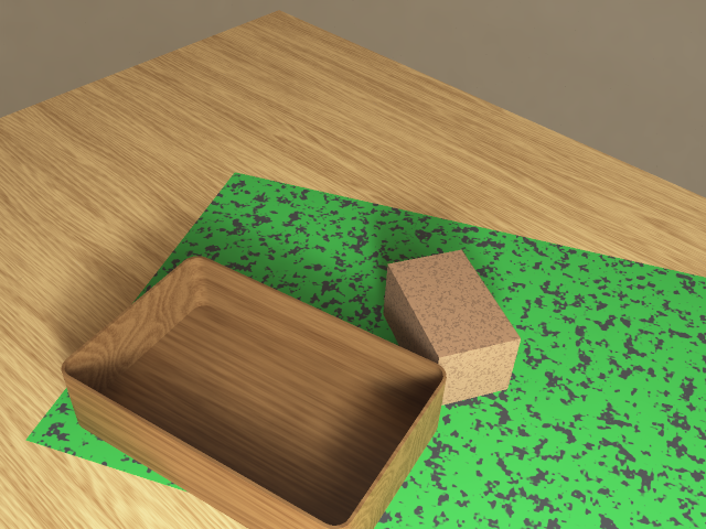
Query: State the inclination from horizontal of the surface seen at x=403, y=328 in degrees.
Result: roughly 90°
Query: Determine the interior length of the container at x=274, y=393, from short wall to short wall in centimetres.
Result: roughly 21.4 cm
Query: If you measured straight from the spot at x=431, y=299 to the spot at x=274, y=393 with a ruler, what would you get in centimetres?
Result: roughly 13.3 cm
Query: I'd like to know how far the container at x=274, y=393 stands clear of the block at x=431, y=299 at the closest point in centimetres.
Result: roughly 0.4 cm
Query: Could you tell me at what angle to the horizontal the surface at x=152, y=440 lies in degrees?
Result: roughly 90°
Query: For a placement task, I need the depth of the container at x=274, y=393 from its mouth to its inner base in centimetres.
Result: roughly 5.1 cm
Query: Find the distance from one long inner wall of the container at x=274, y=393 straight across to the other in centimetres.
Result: roughly 13.6 cm
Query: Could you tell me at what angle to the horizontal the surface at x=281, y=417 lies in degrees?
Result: roughly 0°
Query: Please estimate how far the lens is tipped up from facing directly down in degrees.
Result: roughly 49°
